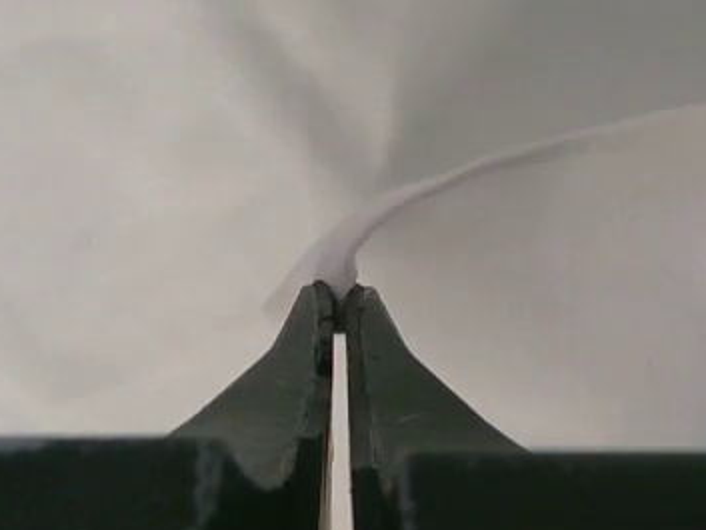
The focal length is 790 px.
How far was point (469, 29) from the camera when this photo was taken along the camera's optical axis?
8.52 inches

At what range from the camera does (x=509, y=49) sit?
0.21 metres

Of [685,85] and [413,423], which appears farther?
[685,85]

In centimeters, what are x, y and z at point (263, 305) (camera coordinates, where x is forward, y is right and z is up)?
(27.5, -3.1, -1.4)

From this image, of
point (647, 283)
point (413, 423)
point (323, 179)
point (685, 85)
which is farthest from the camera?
point (323, 179)

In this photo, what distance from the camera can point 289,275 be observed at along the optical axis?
26.1 cm

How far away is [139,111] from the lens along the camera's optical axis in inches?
10.44

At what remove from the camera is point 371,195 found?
0.802 feet

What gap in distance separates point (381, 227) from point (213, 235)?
2.47 inches

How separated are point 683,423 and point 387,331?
156mm

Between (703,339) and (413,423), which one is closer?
(413,423)

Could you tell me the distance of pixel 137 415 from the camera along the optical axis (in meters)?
0.32

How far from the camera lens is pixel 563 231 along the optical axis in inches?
9.00

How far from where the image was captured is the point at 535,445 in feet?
0.84

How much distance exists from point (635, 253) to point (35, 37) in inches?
8.38

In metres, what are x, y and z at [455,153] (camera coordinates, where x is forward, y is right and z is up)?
(0.231, 0.030, 0.033)

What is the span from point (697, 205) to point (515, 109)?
0.184 ft

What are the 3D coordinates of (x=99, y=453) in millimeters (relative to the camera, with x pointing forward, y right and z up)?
(35, -11, -8)

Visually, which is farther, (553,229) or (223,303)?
(223,303)

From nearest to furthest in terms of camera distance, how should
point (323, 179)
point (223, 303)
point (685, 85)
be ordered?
point (685, 85)
point (323, 179)
point (223, 303)

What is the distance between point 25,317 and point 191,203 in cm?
10.2

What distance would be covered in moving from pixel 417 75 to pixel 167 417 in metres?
0.17

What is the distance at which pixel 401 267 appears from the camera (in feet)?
0.82
